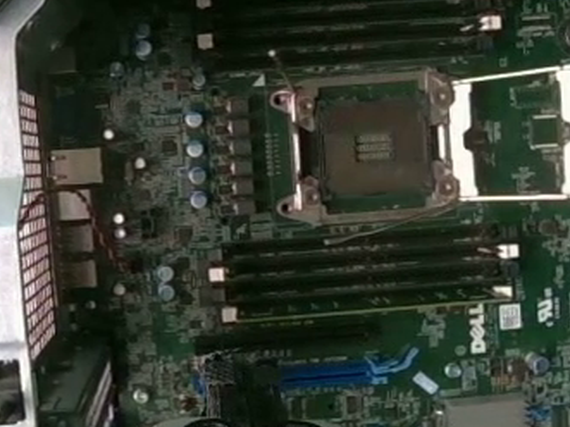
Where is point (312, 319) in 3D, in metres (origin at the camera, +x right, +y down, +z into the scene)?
(0.013, 0.055, 0.359)

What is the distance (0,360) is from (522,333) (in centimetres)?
27.8

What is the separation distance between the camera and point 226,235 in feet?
1.152

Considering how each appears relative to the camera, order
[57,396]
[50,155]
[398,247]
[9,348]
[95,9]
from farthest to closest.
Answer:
[398,247]
[95,9]
[50,155]
[57,396]
[9,348]

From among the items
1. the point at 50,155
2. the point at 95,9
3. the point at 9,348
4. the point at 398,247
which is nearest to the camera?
the point at 9,348

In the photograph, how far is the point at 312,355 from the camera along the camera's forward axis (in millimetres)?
363

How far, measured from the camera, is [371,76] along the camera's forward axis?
355mm

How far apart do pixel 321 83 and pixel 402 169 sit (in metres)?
0.061

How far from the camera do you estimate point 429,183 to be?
36.2cm

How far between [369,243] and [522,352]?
0.102 meters

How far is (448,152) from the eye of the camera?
35.7cm

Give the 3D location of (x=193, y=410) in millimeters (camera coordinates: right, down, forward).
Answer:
(-48, 103, 356)

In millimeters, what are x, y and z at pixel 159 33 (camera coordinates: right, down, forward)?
(-64, -92, 338)

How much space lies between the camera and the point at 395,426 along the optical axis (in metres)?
0.372

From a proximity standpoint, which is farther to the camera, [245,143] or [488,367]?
[488,367]

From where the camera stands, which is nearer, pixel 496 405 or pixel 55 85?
pixel 55 85

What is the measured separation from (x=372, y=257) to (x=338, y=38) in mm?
114

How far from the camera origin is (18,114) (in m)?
0.206

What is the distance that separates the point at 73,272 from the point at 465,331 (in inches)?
8.13

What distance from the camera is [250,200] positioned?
0.349 meters

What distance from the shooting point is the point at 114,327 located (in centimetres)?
34.7

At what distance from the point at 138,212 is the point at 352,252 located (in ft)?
0.368

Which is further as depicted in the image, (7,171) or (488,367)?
(488,367)
